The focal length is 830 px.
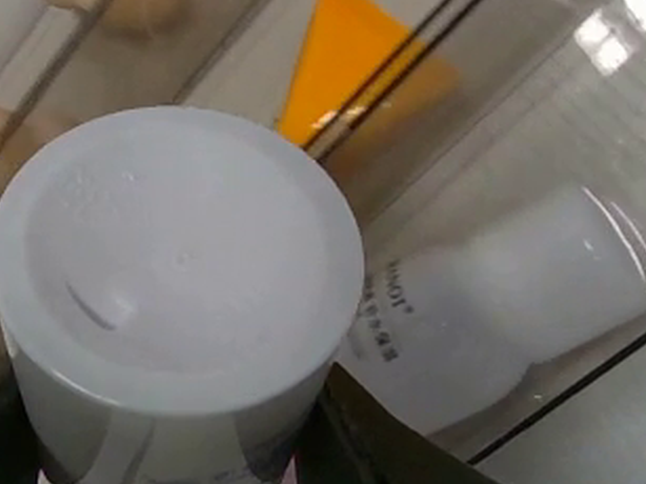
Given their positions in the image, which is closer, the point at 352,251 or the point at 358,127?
the point at 352,251

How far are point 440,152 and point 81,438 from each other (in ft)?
0.557

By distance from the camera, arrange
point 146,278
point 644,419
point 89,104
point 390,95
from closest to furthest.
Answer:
point 146,278 < point 390,95 < point 644,419 < point 89,104

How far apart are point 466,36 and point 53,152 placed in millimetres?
117

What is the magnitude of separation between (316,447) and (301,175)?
0.038 meters

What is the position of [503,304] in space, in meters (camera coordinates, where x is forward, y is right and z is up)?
(0.200, 0.042, -0.015)

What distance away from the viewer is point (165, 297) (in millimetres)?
96

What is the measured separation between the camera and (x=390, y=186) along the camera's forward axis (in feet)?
0.823

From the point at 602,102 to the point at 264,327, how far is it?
162 millimetres

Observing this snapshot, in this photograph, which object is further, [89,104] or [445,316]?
[89,104]

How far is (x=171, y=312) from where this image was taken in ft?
0.312

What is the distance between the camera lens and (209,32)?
0.272m

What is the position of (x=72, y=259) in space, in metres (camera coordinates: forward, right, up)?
(0.096, -0.030, -0.002)

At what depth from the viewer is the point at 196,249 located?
0.328 feet

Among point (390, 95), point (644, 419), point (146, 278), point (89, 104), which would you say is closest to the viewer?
point (146, 278)

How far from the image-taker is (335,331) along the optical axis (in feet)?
0.323

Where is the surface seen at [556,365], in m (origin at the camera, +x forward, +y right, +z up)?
(0.231, 0.062, -0.033)

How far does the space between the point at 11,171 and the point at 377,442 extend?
0.197m

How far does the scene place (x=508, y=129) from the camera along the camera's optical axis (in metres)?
0.240

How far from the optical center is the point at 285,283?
0.100 meters

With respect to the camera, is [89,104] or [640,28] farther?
[89,104]

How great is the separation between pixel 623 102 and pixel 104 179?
166 mm

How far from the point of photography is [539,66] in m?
0.237
